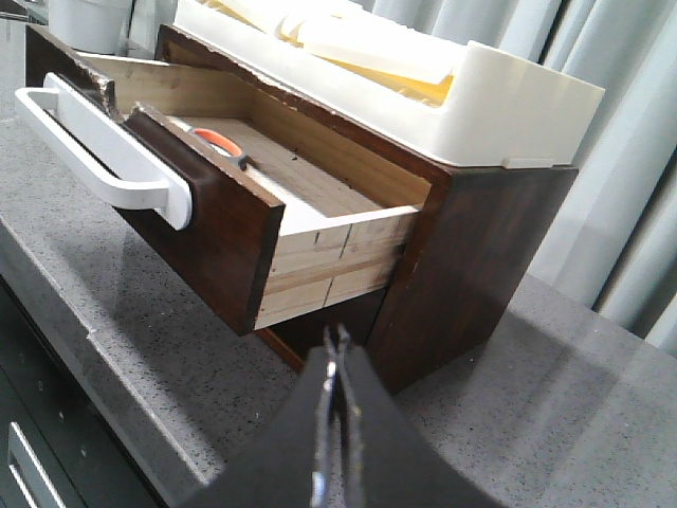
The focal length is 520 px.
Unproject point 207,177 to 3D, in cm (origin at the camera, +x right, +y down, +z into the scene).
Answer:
(-7.2, -3.5, 27.7)

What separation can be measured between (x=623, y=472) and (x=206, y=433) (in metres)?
0.36

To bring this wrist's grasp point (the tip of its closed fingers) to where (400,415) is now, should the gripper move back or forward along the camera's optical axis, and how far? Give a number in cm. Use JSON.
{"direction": "back", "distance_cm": 3.3}

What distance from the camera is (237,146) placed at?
1.520ft

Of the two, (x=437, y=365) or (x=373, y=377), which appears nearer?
(x=373, y=377)

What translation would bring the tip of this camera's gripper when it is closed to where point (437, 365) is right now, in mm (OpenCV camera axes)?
(90, 85, 377)

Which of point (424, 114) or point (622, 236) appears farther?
point (622, 236)

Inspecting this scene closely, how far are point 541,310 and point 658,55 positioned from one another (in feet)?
1.19

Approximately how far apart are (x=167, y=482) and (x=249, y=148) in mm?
301

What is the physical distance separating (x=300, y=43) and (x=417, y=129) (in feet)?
0.41

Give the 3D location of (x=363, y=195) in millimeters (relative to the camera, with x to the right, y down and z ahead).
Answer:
(20, -46, 502)

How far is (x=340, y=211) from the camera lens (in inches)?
17.34

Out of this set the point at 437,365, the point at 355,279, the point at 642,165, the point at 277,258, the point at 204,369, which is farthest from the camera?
the point at 642,165

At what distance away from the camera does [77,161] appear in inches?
11.68

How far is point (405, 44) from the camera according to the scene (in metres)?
0.35

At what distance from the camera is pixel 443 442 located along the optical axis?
413mm

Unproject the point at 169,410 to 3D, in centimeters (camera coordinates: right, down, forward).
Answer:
(-11.9, 11.5, 35.8)

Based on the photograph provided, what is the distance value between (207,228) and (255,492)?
0.755 feet

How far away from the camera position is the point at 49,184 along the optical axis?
58.7 cm

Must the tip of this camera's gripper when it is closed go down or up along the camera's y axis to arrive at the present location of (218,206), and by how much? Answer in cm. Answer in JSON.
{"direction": "up", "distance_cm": 5.1}

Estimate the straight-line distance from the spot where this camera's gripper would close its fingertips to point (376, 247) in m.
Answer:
0.21

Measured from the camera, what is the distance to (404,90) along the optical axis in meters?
0.36

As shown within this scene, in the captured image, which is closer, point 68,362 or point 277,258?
point 277,258

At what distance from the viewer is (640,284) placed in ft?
2.43

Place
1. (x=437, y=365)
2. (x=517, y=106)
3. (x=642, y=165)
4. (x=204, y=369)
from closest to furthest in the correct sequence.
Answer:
(x=517, y=106) < (x=204, y=369) < (x=437, y=365) < (x=642, y=165)

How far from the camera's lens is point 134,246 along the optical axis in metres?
0.53

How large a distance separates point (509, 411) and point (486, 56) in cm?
32.1
